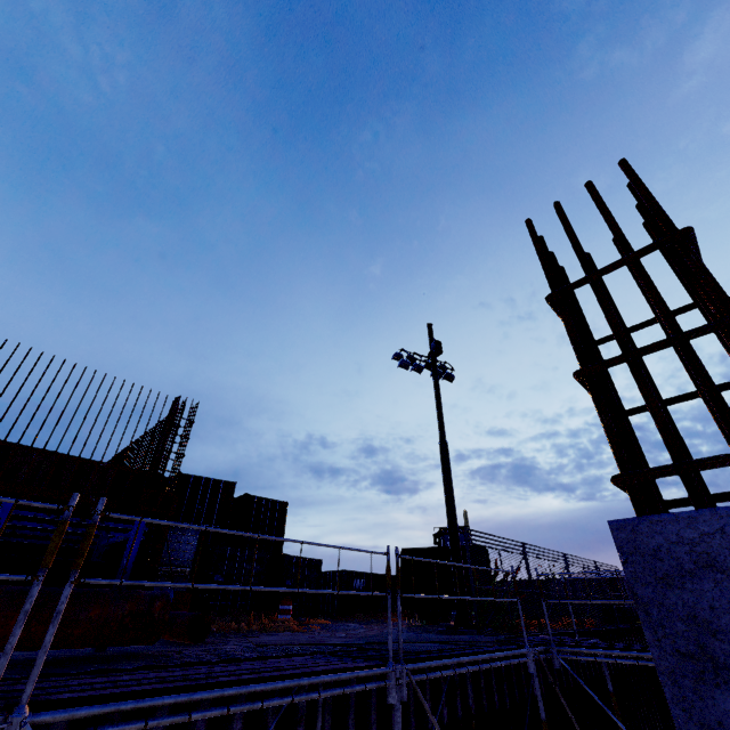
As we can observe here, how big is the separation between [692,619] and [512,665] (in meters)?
11.1

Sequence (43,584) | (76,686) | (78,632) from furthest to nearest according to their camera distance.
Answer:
(43,584), (78,632), (76,686)

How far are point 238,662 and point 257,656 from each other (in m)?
0.36

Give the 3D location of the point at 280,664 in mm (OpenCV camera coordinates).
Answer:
(-1049, 3698, 4508)

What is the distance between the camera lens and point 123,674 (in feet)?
12.0

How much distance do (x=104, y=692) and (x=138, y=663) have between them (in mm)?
2269

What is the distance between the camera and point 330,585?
2280 cm

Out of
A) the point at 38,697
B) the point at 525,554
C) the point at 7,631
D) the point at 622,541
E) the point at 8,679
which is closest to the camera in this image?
the point at 622,541

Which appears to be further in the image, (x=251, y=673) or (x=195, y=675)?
(x=251, y=673)

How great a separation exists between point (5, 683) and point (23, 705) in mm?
1124

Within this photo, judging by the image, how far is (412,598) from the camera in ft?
51.0

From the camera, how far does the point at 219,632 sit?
28.2ft

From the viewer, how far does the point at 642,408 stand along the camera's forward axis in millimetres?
1617

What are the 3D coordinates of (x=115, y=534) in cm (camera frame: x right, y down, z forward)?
(-424, 288, 621)

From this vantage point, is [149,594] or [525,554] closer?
[149,594]

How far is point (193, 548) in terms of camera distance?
39.3 ft

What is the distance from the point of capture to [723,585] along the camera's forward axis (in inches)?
35.1

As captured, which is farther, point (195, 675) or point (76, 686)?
point (195, 675)

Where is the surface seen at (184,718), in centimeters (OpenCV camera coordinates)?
(-150, 293, 303)

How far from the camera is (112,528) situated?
334 inches

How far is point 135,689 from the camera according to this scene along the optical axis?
301 cm

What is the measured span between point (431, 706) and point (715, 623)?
857cm

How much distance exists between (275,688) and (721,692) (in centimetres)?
407
